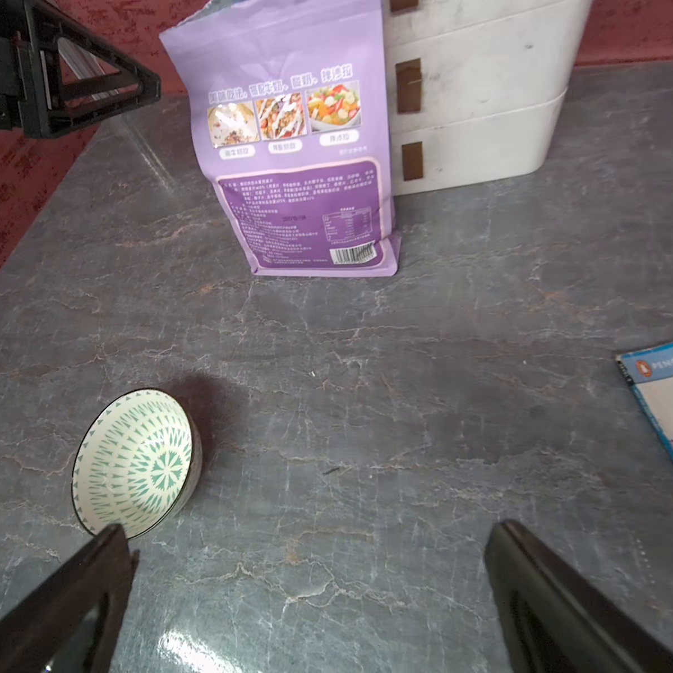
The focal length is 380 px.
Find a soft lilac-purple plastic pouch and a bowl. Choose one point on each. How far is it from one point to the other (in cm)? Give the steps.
Soft lilac-purple plastic pouch: pixel (280, 64), depth ≈ 28.3 cm
Bowl: pixel (138, 464), depth ≈ 36.4 cm
Difference in the image plane ≈ 33.8 cm
Depth difference = 36.4 − 28.3 = 8.1 cm
Distance = √(difference in the image plane² + depth difference²) = √(33.8² + 8.1²) = 34.8 cm
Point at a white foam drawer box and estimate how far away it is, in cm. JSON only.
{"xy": [478, 57], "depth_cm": 30.7}
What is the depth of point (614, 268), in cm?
33.3
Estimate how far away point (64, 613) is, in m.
0.07
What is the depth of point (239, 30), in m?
0.28
